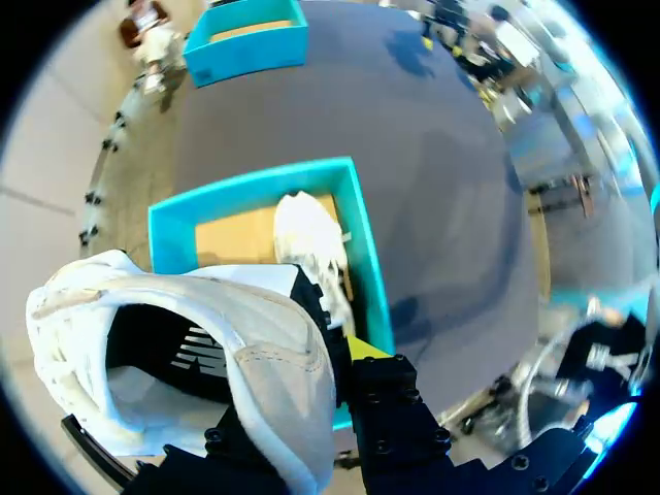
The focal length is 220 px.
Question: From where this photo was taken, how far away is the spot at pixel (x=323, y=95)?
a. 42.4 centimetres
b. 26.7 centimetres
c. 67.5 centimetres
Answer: a

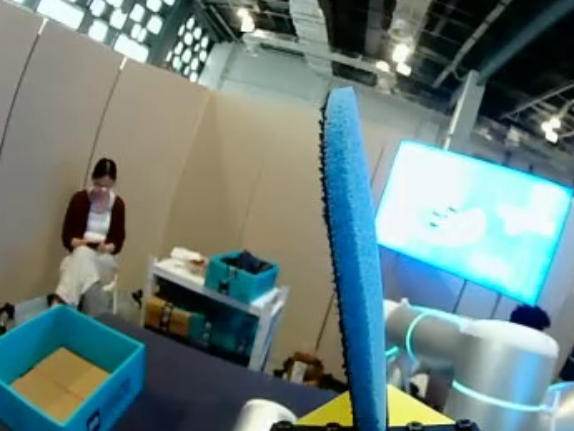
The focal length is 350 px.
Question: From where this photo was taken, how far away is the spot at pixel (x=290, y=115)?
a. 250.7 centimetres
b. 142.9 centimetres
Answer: a

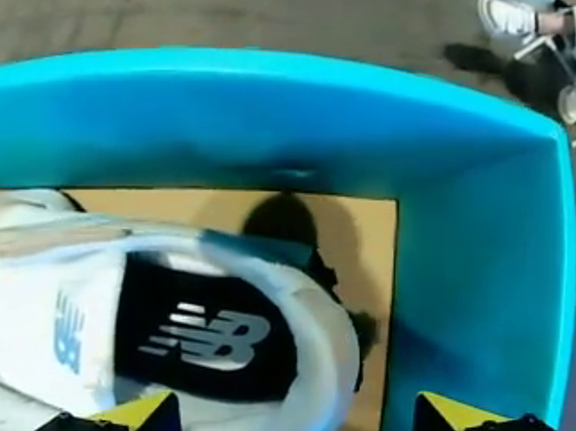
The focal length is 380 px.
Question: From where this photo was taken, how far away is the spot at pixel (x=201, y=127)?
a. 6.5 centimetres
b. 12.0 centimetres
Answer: b

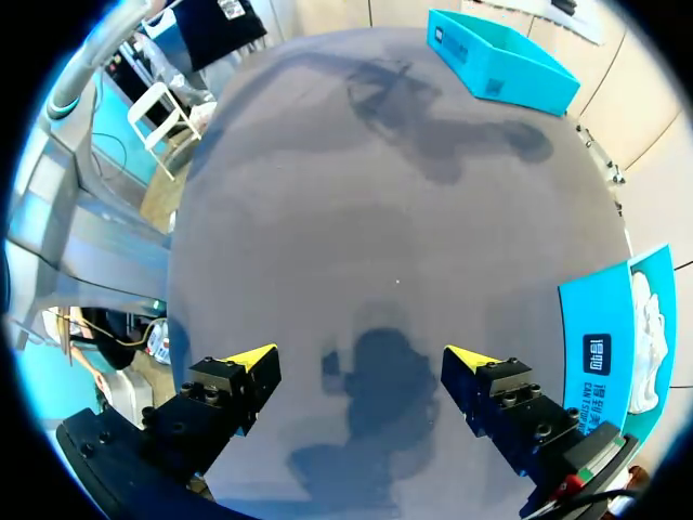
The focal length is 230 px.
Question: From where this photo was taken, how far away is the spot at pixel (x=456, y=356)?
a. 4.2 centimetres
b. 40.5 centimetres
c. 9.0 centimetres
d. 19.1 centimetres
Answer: c

